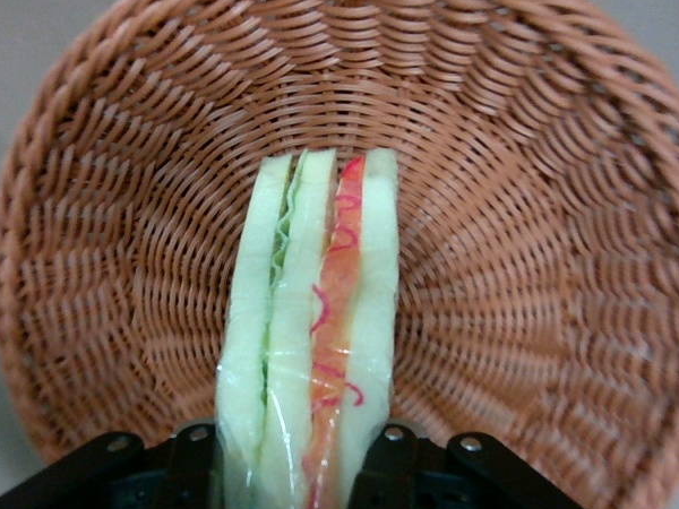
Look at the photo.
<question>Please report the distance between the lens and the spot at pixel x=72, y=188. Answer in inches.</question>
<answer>The spot at pixel x=72, y=188 is at a depth of 7.4 inches.</answer>
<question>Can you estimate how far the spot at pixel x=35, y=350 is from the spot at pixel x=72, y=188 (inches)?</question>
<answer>Going straight from the spot at pixel x=72, y=188 to the spot at pixel x=35, y=350 covers 2.9 inches.</answer>
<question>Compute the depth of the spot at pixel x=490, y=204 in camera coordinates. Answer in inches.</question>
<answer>Measured from the camera, the spot at pixel x=490, y=204 is 7.6 inches away.</answer>
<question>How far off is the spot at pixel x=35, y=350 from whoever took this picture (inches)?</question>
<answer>The camera sees the spot at pixel x=35, y=350 at a depth of 7.7 inches.</answer>
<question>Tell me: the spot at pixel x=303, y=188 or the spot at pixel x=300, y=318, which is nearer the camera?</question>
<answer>Between the spot at pixel x=303, y=188 and the spot at pixel x=300, y=318, the one that comes first in depth is the spot at pixel x=300, y=318.</answer>
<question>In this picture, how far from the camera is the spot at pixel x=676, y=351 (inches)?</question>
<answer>Along the camera's viewing axis, the spot at pixel x=676, y=351 is 6.4 inches out.</answer>
